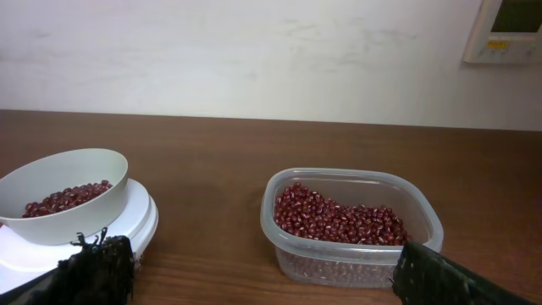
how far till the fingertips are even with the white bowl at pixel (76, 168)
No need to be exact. Something like 0.21 metres.
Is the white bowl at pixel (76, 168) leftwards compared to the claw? yes
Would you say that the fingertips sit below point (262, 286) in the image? No.
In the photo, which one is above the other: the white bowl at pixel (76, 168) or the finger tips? In the photo, the white bowl at pixel (76, 168) is above the finger tips.
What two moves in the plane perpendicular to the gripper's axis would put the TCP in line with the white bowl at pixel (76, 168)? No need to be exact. You'd move 0.23 metres left and 0.08 metres down.
